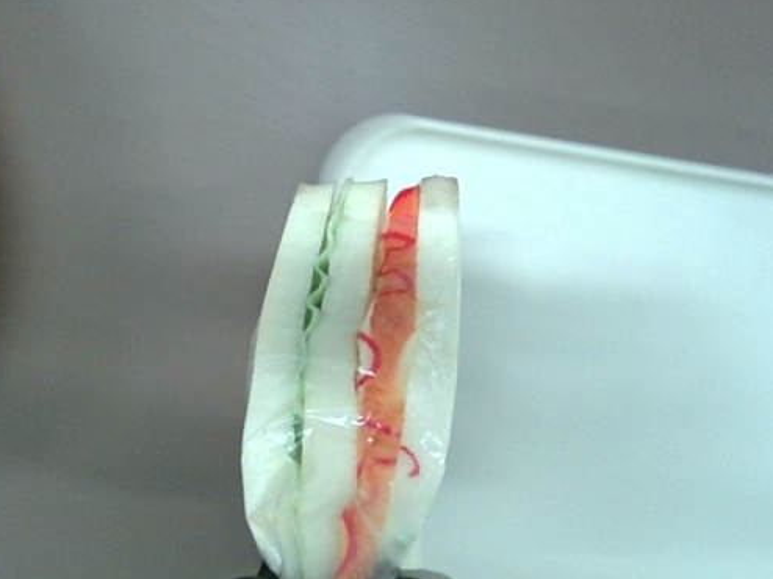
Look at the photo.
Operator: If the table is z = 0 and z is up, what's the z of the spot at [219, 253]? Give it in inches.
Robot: Its height is 0.0 in.
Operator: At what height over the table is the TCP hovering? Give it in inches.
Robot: The drop is 5.4 in.
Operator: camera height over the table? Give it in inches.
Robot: It's 11.0 in up.
